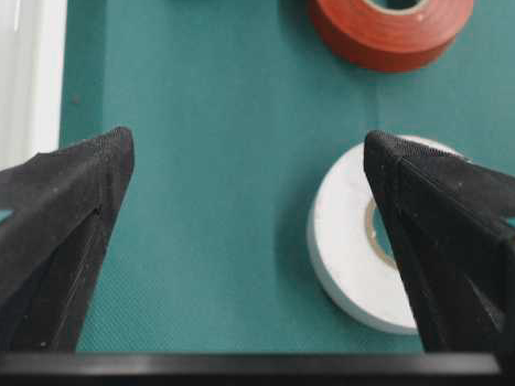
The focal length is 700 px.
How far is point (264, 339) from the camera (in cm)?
26.7
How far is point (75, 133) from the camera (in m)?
0.296
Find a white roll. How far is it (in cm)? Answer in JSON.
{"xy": [357, 275], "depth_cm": 26.0}
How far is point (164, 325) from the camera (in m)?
0.266
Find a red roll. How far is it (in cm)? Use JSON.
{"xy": [382, 39], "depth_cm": 30.4}
